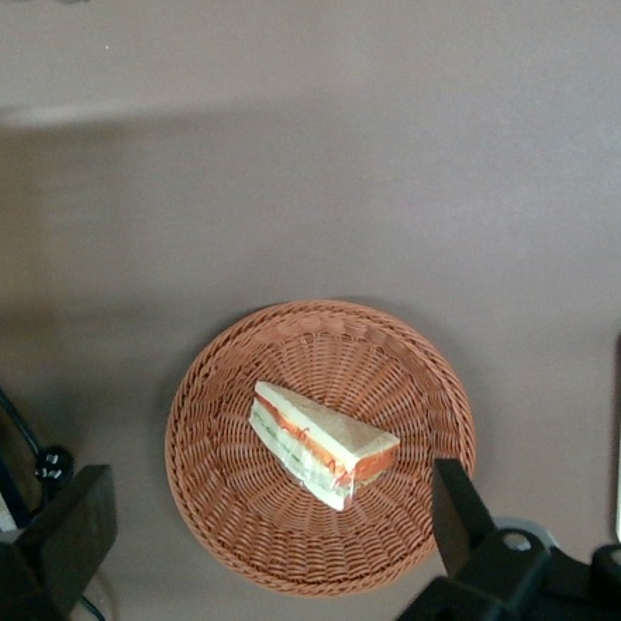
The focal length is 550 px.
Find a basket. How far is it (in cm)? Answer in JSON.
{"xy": [214, 496], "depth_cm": 54.4}
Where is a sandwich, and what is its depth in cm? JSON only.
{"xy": [320, 442], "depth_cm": 45.2}
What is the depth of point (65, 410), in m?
0.57
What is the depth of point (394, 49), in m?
0.52
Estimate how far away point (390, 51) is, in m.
0.52
